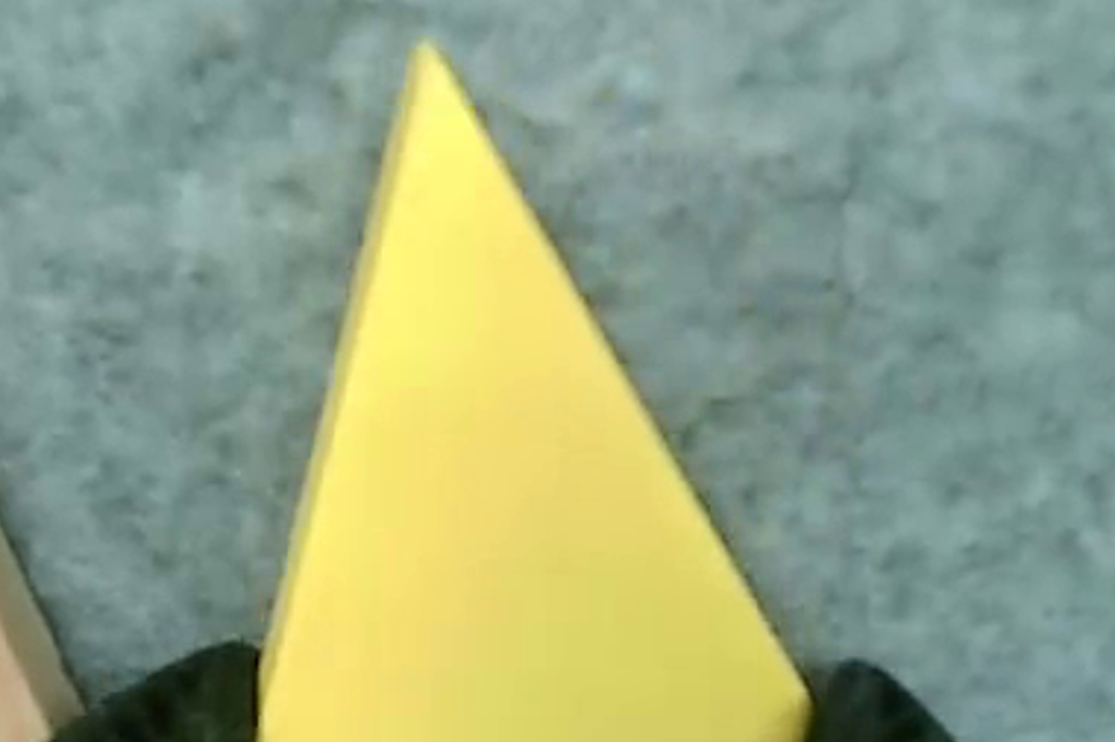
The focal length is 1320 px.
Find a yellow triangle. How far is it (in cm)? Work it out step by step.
Location: (526, 670)
Edges: (292, 552), (795, 672)
Apparent span = √((795 − 292)² + (672 − 552)²) = 517 px
True span ≈ 4.3 cm
Depth = focal length × true span / apparent span = 1320 × 4.3 / 517 = 11.0 cm
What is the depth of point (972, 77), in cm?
9.6
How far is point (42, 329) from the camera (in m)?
0.11
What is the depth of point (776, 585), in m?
0.12
